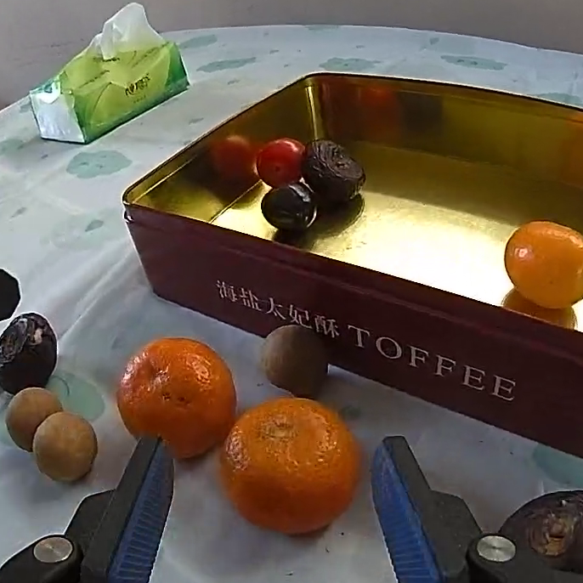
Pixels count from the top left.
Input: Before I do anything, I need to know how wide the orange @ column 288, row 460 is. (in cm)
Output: Around 4.0 cm.
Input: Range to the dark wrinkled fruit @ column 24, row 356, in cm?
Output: Around 20.7 cm.
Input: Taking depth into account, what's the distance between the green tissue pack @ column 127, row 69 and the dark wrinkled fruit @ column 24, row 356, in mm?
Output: Around 336 mm.
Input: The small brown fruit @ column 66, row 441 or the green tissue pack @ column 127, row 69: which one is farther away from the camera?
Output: The green tissue pack.
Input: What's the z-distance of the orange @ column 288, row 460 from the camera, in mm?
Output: Around 139 mm.
